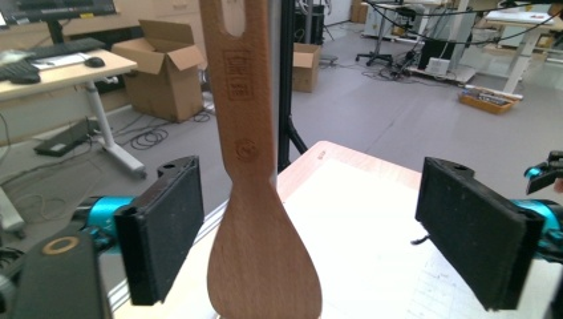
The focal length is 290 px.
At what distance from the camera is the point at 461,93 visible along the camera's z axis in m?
2.803

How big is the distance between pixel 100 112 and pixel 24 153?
64.8 centimetres

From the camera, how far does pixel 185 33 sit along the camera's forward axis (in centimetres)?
216.7

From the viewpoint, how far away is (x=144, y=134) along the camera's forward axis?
2091 mm

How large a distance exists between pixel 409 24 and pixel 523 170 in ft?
11.973

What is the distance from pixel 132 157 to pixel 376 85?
8.328ft

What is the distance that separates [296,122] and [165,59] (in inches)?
42.17

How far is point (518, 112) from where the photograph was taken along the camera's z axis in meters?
2.651

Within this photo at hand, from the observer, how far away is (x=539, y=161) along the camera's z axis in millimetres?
1948

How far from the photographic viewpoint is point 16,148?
74.70 inches

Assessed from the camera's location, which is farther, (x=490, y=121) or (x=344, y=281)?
(x=490, y=121)

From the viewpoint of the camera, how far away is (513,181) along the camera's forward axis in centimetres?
176.1

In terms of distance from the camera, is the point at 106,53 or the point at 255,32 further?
the point at 106,53

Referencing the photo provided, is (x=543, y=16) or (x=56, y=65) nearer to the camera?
(x=56, y=65)

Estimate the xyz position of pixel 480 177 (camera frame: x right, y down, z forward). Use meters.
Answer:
(1.238, 0.112, 1.786)

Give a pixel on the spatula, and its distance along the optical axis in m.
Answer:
[248, 200], 0.129 m

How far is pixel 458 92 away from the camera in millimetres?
3029

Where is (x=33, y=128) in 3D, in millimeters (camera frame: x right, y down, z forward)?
(-1310, -165, 1510)
